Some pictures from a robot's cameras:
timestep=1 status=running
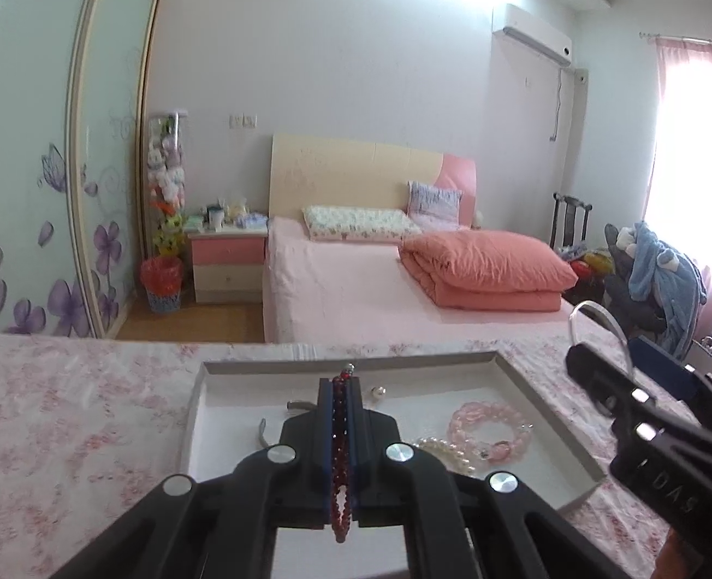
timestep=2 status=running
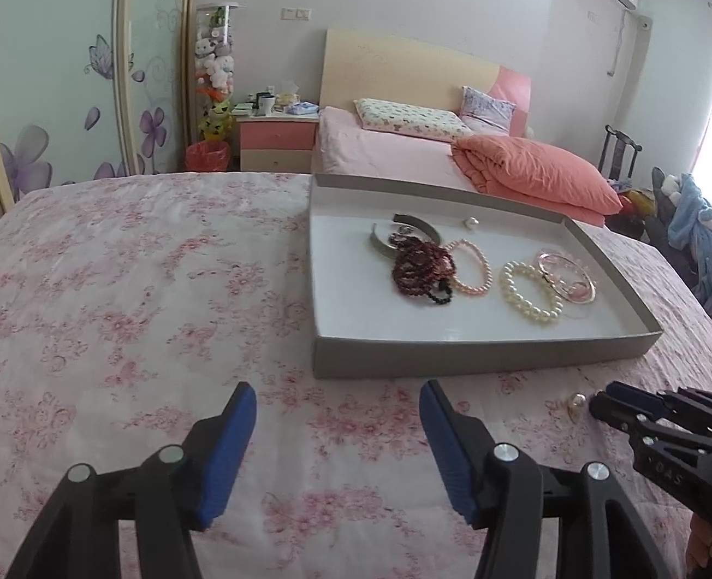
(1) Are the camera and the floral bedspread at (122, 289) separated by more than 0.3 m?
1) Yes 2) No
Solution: 2
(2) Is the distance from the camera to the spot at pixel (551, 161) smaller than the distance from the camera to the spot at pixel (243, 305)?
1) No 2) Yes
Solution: 1
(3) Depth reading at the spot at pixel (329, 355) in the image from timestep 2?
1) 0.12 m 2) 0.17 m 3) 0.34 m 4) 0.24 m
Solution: 2
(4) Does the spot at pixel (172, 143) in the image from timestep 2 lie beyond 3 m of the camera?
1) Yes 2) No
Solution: 2
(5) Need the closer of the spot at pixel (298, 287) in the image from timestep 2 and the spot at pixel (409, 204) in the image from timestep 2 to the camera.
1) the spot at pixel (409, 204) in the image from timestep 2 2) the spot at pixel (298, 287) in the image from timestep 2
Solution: 2
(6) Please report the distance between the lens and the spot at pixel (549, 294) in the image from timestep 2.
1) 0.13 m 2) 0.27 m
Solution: 2
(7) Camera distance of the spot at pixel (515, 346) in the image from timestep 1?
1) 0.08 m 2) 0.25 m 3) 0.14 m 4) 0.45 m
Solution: 4
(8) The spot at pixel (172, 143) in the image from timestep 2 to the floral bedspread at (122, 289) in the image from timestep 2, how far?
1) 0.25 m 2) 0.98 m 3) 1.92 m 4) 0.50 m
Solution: 3
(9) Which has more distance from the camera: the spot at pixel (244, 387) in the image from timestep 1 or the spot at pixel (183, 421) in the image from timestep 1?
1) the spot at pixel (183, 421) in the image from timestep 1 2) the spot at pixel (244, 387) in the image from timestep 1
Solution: 2
